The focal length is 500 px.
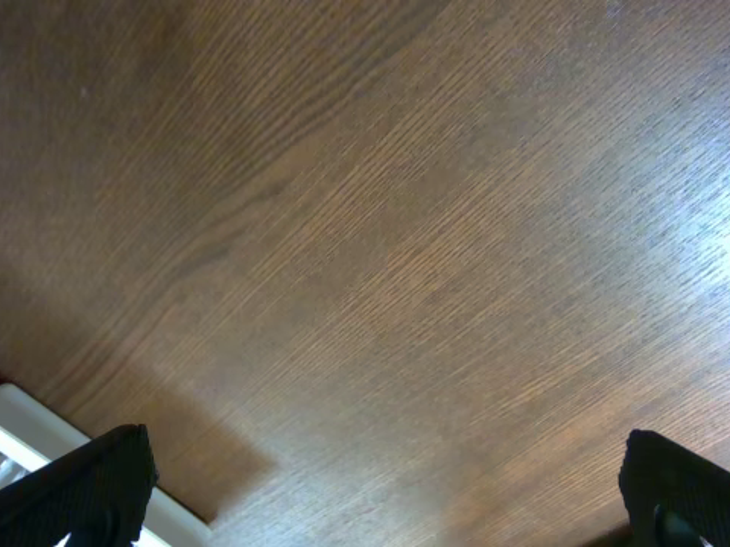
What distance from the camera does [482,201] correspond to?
251 mm

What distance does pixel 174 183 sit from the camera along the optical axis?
0.894 ft

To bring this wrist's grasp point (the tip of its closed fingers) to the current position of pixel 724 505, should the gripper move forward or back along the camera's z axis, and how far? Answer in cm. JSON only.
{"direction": "back", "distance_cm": 3.0}

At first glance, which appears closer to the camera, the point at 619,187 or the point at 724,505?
the point at 724,505

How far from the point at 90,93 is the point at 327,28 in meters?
0.131

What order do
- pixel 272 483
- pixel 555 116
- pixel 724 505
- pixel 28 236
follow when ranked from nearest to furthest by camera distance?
pixel 724 505, pixel 555 116, pixel 28 236, pixel 272 483

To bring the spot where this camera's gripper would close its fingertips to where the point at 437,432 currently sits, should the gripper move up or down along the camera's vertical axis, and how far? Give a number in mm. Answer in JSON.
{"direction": "down", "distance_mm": 67}

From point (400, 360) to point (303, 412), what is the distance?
7.7 centimetres

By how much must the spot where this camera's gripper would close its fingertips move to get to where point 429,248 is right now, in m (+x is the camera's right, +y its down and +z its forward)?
(0.032, -0.048, 0.171)

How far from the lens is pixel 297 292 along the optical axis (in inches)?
11.34

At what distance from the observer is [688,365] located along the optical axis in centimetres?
27.0

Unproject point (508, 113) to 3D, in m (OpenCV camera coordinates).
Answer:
(0.069, -0.077, 0.232)

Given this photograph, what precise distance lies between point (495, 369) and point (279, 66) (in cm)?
20.4

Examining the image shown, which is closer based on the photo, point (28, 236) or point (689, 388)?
point (689, 388)

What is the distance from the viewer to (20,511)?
6.4 centimetres

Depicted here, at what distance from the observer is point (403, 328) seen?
288 mm

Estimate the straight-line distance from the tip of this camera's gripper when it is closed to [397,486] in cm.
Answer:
26.8

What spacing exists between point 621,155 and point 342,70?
0.460ft

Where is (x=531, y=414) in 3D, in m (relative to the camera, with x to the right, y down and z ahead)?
(0.102, 0.086, 0.298)

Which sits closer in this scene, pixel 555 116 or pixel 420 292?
pixel 555 116

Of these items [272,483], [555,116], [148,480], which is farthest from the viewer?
[272,483]

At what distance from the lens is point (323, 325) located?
295mm

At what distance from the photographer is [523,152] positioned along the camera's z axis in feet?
0.783

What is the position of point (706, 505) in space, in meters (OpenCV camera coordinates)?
(0.049, 0.033, 0.069)

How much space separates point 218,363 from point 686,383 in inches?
11.08

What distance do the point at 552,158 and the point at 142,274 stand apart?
240 millimetres

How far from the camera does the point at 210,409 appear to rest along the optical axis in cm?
33.4
